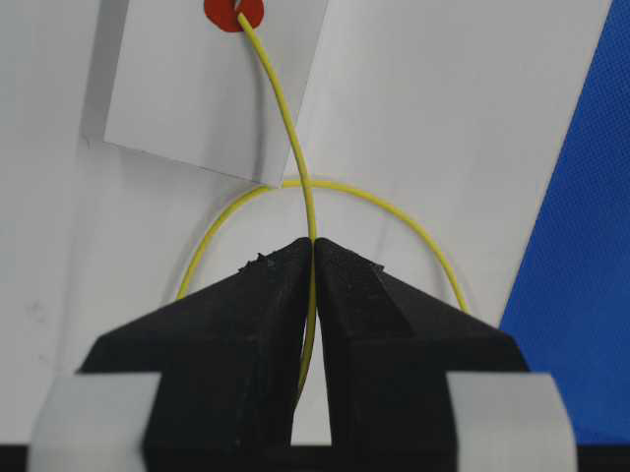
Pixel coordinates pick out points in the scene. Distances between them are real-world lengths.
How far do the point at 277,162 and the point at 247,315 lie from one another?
4.11 inches

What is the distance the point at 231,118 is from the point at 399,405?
0.428 feet

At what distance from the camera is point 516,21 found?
7.97 inches

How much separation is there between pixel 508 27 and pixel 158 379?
0.582ft

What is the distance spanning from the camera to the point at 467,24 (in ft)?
0.661

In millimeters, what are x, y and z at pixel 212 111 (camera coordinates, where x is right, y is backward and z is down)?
(-27, -182, -35)

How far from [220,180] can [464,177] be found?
0.082 metres

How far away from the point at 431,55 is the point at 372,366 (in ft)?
0.502

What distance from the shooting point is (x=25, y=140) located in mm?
201

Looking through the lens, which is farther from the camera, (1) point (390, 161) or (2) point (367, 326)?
(1) point (390, 161)

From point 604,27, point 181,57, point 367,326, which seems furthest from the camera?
point 604,27

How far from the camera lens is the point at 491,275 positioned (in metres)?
0.225

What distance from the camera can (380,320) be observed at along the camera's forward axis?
0.297ft

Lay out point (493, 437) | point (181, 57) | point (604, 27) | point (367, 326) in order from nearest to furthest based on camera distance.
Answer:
point (493, 437), point (367, 326), point (181, 57), point (604, 27)

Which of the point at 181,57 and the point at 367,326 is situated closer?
the point at 367,326

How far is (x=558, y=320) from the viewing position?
0.234 meters

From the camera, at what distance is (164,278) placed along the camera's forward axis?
0.214 metres

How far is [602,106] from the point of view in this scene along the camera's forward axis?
215 mm

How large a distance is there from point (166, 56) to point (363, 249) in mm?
91

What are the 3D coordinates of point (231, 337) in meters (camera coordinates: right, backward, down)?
(-0.009, -0.076, 0.013)

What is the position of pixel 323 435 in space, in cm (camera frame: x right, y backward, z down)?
(0.7, -23.6, 7.7)

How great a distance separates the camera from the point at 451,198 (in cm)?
21.5

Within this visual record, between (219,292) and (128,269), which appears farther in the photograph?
(128,269)
